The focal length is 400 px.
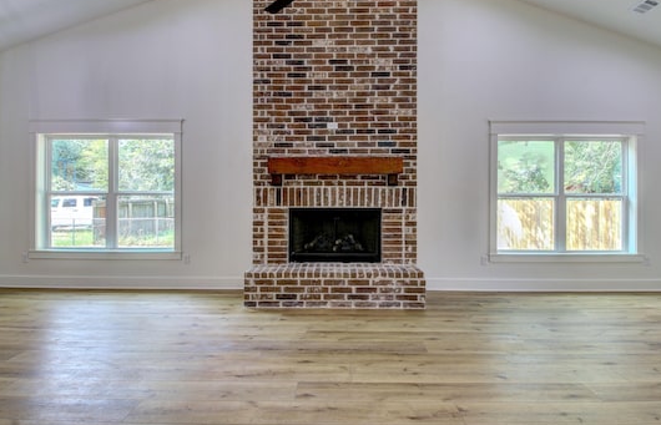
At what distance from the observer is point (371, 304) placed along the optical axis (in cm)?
402

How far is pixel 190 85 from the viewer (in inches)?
188

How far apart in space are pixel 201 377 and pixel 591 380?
7.80 ft

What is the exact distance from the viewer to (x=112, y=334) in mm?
3277

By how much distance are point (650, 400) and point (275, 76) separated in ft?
13.5

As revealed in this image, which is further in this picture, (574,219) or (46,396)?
(574,219)

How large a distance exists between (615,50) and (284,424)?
5332 millimetres

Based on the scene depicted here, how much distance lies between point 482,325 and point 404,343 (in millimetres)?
844

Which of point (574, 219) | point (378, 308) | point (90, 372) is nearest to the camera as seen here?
point (90, 372)

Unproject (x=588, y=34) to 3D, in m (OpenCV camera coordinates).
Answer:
(3.05, -2.11, 4.62)

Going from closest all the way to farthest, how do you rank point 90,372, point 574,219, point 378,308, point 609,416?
point 609,416 < point 90,372 < point 378,308 < point 574,219

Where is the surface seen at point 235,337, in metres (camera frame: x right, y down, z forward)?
(-0.75, 0.98, 3.21)

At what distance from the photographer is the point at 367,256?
14.8 ft

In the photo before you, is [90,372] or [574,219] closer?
[90,372]

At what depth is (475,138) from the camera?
15.4 feet

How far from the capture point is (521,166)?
481cm

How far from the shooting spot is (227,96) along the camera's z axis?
4762 mm

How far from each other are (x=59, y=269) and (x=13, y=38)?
276 centimetres

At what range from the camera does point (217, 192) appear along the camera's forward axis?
481 cm

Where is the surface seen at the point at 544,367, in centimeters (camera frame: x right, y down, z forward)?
(140, 101, 264)

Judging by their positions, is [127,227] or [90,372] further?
[127,227]

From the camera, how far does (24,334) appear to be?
3276 mm

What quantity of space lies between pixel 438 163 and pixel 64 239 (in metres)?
4.66
